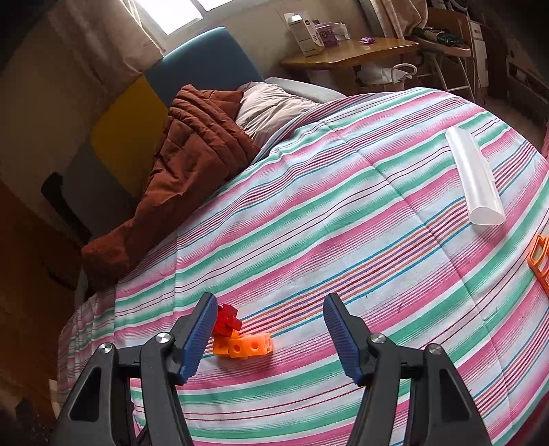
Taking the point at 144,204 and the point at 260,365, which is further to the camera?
the point at 144,204

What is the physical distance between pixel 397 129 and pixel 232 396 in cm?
42.2

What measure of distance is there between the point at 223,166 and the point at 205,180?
0.137ft

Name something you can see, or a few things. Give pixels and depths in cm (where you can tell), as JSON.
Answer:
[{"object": "white tube", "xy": [475, 182]}, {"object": "bedspread", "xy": [343, 220], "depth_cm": 22.4}, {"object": "red block", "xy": [226, 319], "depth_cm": 19.1}, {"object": "orange cubes", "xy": [245, 345], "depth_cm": 18.1}]

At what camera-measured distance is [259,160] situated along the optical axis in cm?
38.2

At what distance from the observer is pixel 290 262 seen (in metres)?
0.231

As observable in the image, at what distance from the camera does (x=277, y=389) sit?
16.1cm

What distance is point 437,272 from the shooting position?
150 mm

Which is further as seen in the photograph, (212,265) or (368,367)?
(212,265)

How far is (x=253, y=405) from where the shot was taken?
15.9 cm

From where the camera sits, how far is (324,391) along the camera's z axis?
144 mm

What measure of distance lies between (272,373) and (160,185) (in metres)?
0.365

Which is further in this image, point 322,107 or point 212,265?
point 322,107

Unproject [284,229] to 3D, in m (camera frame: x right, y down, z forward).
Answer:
(0.017, -0.012, 0.257)

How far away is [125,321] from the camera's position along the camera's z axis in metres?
0.298

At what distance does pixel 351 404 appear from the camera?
126 millimetres

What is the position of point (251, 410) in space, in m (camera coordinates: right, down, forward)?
(-0.018, 0.168, 0.157)

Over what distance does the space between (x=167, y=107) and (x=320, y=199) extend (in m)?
0.739
